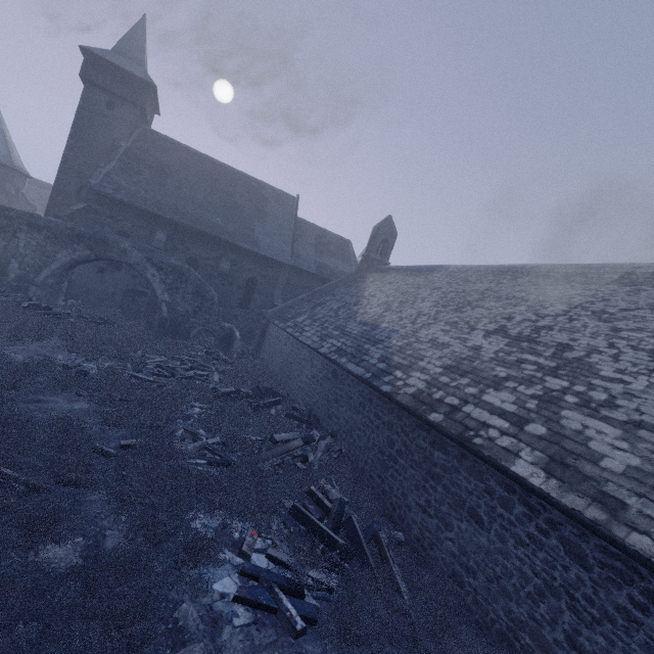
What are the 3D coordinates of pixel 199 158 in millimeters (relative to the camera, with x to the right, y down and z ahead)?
(-9818, -12972, 25234)

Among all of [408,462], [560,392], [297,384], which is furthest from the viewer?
[297,384]

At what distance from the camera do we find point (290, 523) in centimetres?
660

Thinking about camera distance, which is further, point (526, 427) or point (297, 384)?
point (297, 384)

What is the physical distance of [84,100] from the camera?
831 inches

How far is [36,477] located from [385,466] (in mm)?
7218

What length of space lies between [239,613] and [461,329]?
30.6 feet

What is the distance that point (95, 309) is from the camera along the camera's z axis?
20.6 m

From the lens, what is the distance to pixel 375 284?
20031mm

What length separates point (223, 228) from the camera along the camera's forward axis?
76.9ft

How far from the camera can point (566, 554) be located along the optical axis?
4773 millimetres

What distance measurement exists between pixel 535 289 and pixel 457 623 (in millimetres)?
10473

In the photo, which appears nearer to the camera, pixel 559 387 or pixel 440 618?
pixel 440 618

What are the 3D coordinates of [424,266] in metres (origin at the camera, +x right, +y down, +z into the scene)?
(5.90, -3.68, 19.78)

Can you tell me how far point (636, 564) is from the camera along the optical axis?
13.6 ft

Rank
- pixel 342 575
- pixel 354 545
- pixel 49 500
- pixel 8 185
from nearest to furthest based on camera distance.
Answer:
pixel 49 500, pixel 342 575, pixel 354 545, pixel 8 185

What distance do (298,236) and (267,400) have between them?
1779 cm

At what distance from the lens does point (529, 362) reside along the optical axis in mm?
8062

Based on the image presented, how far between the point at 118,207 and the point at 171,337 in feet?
30.6

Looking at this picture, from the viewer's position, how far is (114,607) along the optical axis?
13.2 ft

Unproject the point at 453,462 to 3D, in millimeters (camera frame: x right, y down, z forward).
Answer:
(2649, 2842, 6863)

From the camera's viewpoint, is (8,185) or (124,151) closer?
(124,151)

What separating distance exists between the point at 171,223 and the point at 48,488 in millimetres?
19925
